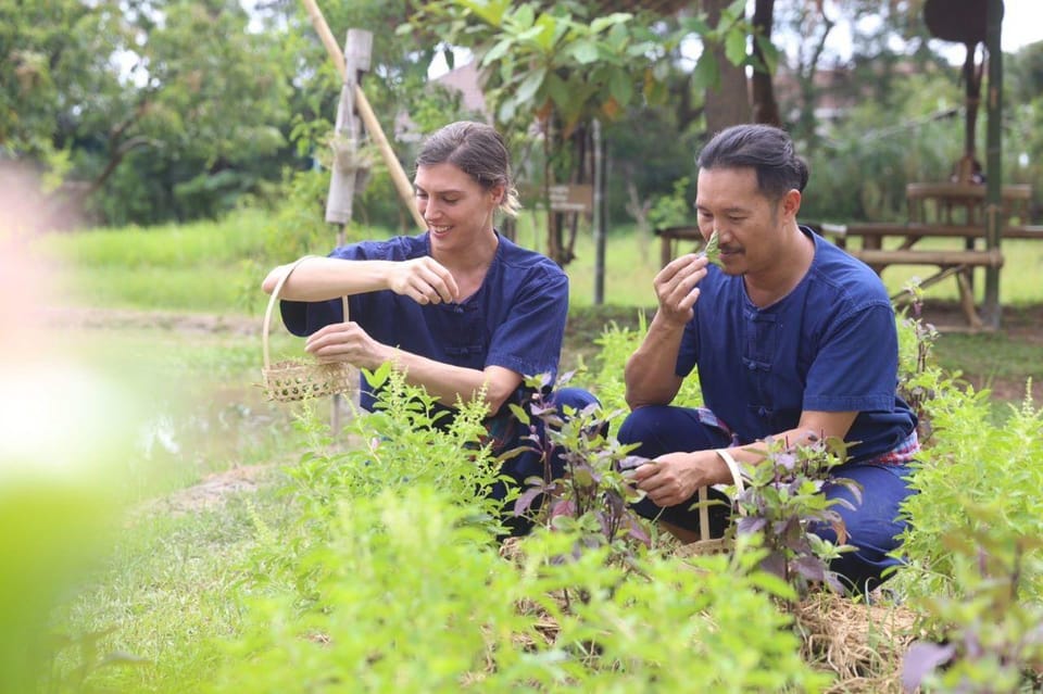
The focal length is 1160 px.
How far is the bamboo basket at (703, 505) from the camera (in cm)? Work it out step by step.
Endpoints: (727, 449), (692, 555)
Physical size ~ 23.9 cm
Size in the image = sqrt((727 - 692)**2 + (555 - 449)**2) = 112 px
Depth = focal length * physical size / size in the image = 1160 * 23.9 / 112 = 247.5 cm
